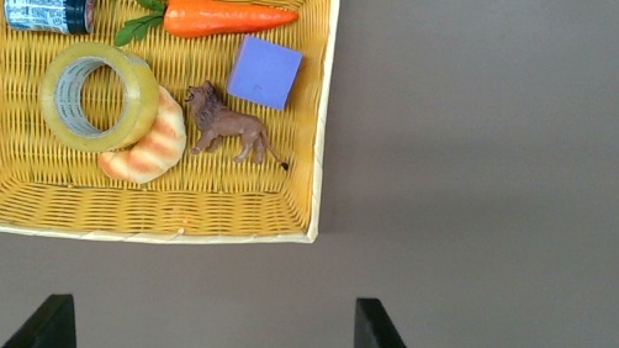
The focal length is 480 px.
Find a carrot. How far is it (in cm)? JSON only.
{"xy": [189, 16], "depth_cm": 49.6}
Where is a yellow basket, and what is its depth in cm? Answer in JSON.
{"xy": [21, 183], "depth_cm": 55.6}
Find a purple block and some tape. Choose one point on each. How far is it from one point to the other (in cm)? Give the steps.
Purple block: at (265, 68), depth ≈ 48.3 cm
Tape: at (65, 77), depth ≈ 49.4 cm
Gap in the image plane ≈ 20.7 cm
Depth gap = 49.4 - 48.3 = 1.1 cm
Straight-line distance = sqrt(gap in the image plane^2 + depth gap^2) = sqrt(20.7^2 + 1.1^2) = 20.7 cm
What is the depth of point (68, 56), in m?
0.48
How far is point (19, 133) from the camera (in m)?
0.55
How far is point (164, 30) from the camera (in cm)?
52.8
